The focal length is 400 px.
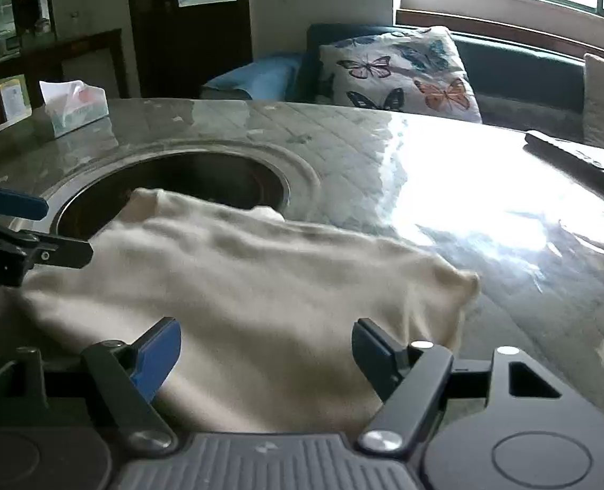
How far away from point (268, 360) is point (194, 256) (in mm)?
96

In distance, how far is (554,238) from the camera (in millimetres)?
298

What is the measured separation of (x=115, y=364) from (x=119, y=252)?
18.9 centimetres

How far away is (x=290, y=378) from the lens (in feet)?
0.574

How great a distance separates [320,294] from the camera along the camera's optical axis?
8.38 inches

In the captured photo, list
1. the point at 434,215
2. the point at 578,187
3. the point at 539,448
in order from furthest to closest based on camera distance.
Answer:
the point at 578,187 > the point at 434,215 > the point at 539,448

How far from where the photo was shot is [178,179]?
40.2cm

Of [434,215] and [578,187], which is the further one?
[578,187]

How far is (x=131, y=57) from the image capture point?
86.14 inches

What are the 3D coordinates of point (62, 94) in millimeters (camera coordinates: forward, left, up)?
(534, 395, 251)

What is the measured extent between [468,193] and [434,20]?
6.396 feet

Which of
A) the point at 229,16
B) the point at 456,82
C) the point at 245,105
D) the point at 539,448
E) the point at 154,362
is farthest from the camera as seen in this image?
the point at 229,16

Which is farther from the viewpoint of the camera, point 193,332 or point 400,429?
point 193,332

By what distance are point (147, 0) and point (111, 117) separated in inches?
82.60

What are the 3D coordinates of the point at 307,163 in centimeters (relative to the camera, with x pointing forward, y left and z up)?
(41.8, -0.7, 8.7)

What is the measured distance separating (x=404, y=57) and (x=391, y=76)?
0.430 ft

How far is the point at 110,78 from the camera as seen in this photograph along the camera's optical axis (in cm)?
227.1

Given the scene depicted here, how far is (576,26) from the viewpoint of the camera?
170.0 cm

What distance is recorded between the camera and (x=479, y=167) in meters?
0.413

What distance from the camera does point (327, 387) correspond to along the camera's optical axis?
0.557ft

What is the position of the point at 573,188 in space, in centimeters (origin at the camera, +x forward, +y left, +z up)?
(37.7, -32.0, 6.2)

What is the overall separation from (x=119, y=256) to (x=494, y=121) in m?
1.767

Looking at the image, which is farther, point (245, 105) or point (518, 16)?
point (518, 16)
